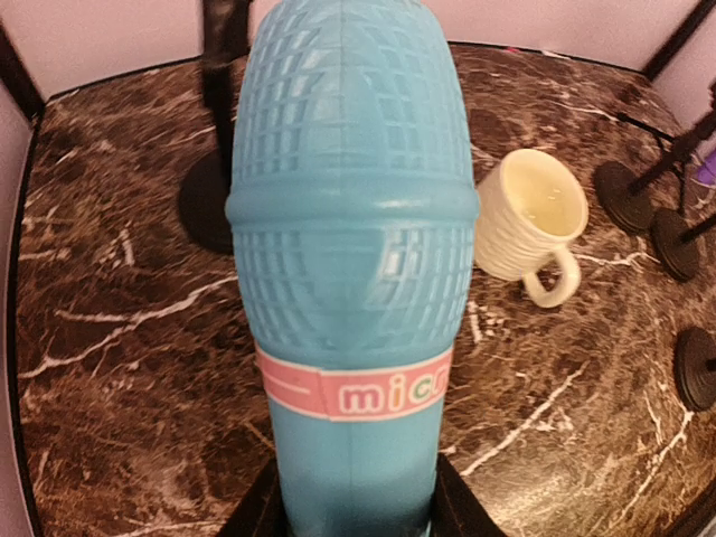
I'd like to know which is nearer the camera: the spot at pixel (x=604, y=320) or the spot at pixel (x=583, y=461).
The spot at pixel (x=583, y=461).
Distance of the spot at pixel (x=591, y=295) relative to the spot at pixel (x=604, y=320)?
3.1cm.
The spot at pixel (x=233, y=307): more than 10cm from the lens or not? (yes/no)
Yes.
